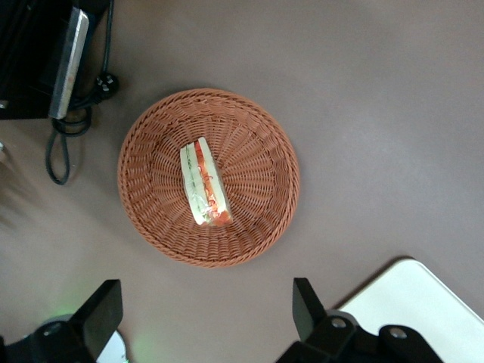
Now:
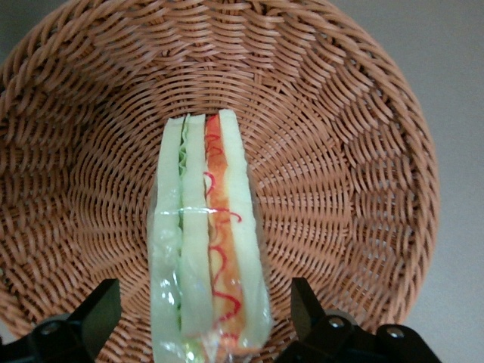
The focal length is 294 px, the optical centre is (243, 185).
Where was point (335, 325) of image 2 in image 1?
on the gripper
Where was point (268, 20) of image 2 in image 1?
[201, 101]
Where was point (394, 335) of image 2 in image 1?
on the gripper
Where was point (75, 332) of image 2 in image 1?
on the gripper
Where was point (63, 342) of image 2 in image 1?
on the gripper
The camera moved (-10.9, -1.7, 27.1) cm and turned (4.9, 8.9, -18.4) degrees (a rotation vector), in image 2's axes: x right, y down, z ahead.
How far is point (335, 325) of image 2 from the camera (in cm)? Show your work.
Same point in image 1: it moves with the camera, so can't triangulate
Estimated depth: about 10.2 cm
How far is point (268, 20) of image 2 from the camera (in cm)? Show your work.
Same point in image 1: (201, 101)
Lens distortion: small
Without the rotation = (201, 101) rotated by (-4.9, -8.9, 18.4) degrees = (181, 109)
Parallax in y = 109 - 20 = 89 px
Pixels from centre = 109 - 185 = -76 px
Depth = (focal length * move down - pixels from centre * move ahead) / parallax = (294 * (-1.7) - (-76) * 27.1) / 89 = (-499.8 - (-2059.6)) / 89 = 1559.8 / 89 = 17.5 cm
